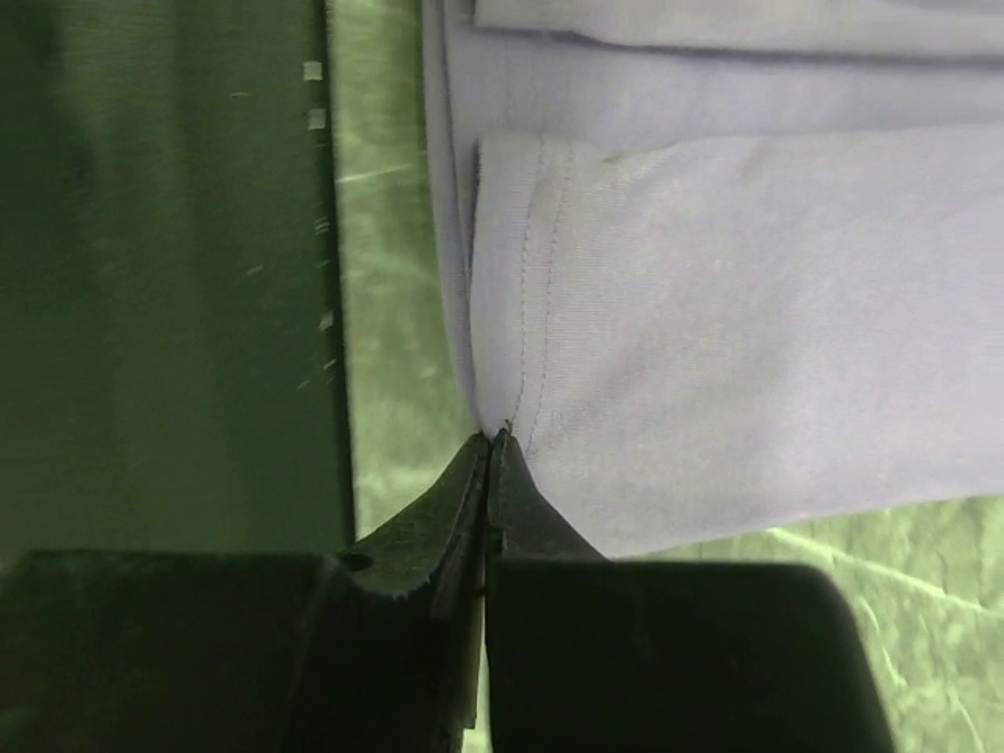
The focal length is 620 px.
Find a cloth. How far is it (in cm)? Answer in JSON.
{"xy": [741, 333], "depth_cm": 15.7}
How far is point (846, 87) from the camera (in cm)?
13.9
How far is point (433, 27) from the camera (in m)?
0.14
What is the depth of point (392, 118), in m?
0.16
